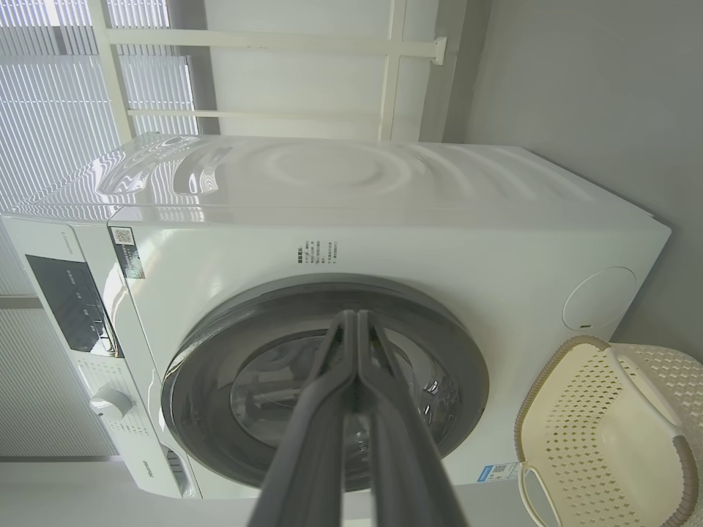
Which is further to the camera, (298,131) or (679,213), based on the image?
(298,131)

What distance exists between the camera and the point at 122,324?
0.448 m

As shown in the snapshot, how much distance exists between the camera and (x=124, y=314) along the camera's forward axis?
440mm

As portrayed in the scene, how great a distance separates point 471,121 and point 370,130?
0.371 m

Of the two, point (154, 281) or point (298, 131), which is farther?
point (298, 131)

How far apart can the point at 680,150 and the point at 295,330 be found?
0.559 metres

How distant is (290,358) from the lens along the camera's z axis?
0.514 metres

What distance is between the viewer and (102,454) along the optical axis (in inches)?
80.60

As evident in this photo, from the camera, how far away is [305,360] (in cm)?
51.6

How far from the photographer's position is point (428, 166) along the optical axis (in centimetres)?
65.8

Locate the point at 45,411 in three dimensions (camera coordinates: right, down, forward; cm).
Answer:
(-171.0, 82.2, 186.6)

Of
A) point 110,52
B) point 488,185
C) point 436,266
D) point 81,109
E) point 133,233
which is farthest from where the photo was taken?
point 81,109

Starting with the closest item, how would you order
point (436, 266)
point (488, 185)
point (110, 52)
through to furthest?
point (436, 266), point (488, 185), point (110, 52)

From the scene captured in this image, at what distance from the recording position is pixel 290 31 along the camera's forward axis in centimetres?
119.6

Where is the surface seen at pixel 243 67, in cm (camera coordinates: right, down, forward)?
(-36.9, -66.4, 125.9)

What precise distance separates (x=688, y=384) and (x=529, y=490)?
0.286 metres

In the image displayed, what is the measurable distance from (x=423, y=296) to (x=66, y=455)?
267.5 cm

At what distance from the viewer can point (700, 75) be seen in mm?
451

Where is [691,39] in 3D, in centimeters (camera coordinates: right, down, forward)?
(43.7, -28.8, 46.3)

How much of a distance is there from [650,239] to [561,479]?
0.387 meters

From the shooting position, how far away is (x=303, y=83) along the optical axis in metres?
1.277

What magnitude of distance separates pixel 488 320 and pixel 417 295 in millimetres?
132

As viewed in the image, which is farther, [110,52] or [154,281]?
[110,52]
